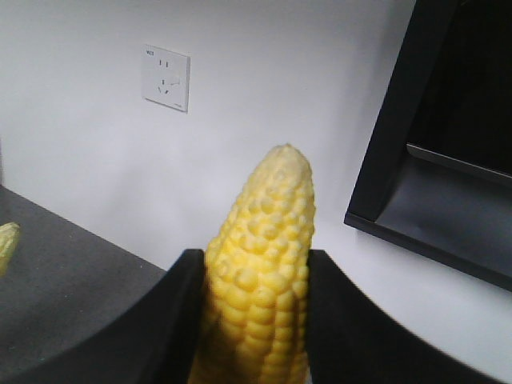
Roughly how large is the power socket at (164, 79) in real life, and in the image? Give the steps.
True size ≈ 8.6 cm
Endpoints: (163, 104), (166, 50)
Apparent size = √((166 - 163)² + (104 - 50)²) = 54 px
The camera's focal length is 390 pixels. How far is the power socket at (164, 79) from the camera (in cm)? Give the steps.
Depth = focal length × true size / apparent size = 390 × 8.6 / 54 = 62.1 cm
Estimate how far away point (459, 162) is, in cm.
41.3
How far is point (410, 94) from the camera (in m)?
0.402
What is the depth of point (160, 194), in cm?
75.2
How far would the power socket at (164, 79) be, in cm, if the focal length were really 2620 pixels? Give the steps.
Depth = focal length × true size / apparent size = 2620 × 8.6 / 54 = 417.3 cm
